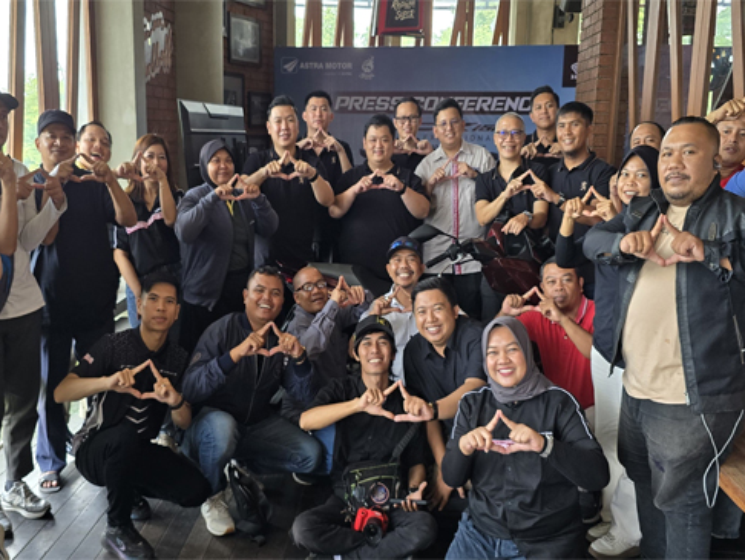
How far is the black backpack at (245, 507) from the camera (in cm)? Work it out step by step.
Edge pixels: (243, 466), (258, 543)
Actual size ≈ 35.6 cm
Apparent size = √((258 - 243)² + (543 - 466)²) = 78 px
Focal length ≈ 720 px
Depth = focal length × actual size / apparent size = 720 × 35.6 / 78 = 328.6 cm
